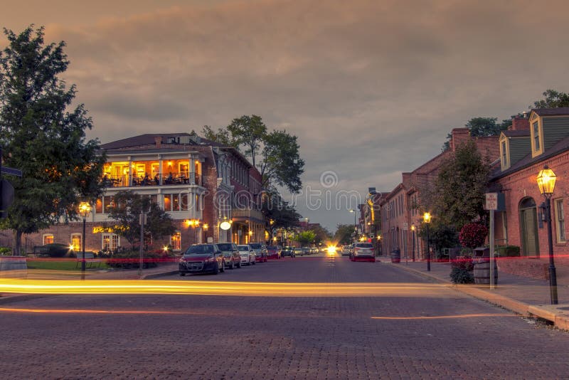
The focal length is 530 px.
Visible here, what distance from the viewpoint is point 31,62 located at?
2714 centimetres

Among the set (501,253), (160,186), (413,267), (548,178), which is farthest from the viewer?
(160,186)

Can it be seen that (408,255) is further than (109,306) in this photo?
Yes

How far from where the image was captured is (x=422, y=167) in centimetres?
5494

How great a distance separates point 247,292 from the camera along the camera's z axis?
17.3 meters

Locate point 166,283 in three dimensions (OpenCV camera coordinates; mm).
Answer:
(-4825, 3834, 21781)

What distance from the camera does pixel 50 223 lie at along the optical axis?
94.2 feet

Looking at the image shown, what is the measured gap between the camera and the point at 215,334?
9.44 m

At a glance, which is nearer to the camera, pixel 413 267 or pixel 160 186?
pixel 413 267

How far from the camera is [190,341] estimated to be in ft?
28.6

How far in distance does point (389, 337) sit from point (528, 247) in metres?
18.0

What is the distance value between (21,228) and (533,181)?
80.4 ft

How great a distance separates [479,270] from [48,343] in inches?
589

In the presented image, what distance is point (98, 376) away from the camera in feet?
21.4

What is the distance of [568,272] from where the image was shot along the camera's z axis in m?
18.9

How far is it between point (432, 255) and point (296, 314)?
33788 millimetres

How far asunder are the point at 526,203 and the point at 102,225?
128 feet

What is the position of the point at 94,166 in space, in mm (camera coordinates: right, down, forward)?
(-10271, -1286, 28688)

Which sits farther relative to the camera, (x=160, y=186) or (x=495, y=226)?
(x=160, y=186)

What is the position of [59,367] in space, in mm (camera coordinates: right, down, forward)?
(-2949, 2324, 6961)

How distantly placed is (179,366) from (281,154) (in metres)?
66.8

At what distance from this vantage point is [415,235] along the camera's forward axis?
52.1m

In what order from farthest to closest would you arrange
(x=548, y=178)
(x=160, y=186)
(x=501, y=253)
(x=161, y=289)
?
1. (x=160, y=186)
2. (x=501, y=253)
3. (x=161, y=289)
4. (x=548, y=178)
